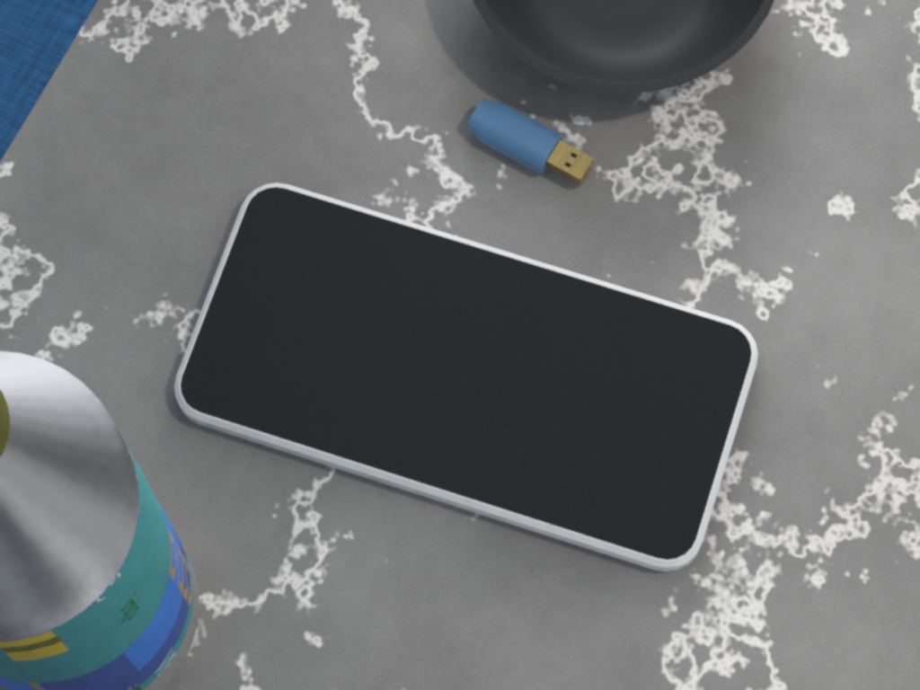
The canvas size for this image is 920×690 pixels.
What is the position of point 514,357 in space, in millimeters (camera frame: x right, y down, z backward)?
(16, 4, -673)

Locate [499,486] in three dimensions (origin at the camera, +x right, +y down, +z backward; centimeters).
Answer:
(1.1, 4.0, -66.1)

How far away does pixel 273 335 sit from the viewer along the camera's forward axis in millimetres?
676

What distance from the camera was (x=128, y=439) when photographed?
0.675 m

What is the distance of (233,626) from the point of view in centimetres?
65.8

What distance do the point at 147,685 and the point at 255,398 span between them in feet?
0.291

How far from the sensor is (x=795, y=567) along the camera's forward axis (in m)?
0.662

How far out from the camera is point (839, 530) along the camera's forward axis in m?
0.665

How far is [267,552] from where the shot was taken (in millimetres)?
665

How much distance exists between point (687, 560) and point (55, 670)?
0.605ft

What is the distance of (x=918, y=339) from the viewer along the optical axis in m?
0.682

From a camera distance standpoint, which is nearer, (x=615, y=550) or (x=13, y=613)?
(x=13, y=613)

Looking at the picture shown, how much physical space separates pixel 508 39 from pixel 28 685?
0.772ft

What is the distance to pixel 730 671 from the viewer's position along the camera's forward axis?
65.3cm

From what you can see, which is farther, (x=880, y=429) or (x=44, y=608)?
(x=880, y=429)

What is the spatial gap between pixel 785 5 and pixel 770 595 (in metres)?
0.185
